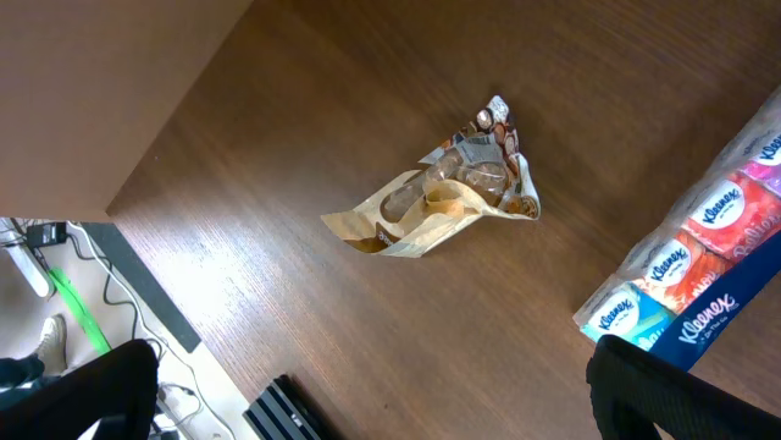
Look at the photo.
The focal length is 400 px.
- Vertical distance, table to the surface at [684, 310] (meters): 0.060
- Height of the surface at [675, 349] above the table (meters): 0.058
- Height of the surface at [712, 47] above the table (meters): 0.000
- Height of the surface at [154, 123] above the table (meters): 0.016
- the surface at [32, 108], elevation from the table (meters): 0.146
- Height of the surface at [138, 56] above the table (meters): 0.083
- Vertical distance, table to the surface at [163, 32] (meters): 0.074
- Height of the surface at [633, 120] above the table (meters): 0.000
